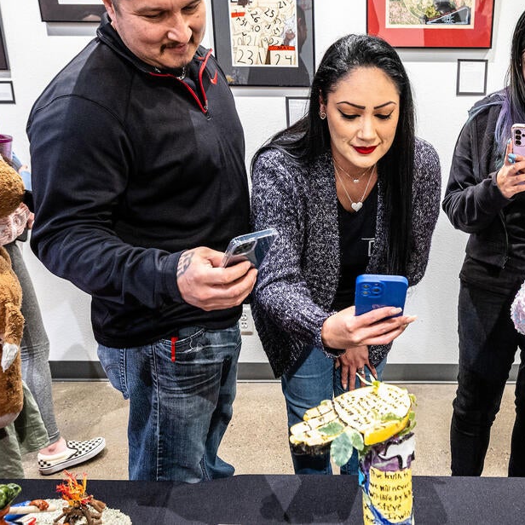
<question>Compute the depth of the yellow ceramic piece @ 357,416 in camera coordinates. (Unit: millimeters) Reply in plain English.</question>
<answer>The yellow ceramic piece @ 357,416 sits 885 mm from the camera.</answer>
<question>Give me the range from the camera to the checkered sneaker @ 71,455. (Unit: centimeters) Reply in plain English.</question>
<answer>The range from the camera to the checkered sneaker @ 71,455 is 206.5 cm.</answer>
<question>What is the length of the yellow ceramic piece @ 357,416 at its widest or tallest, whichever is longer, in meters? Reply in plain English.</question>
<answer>Judging from the image, the yellow ceramic piece @ 357,416 is about 0.164 m long.</answer>
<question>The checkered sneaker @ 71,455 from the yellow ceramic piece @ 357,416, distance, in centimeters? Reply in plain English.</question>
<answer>Between the checkered sneaker @ 71,455 and the yellow ceramic piece @ 357,416, the distance is 147.5 cm.</answer>
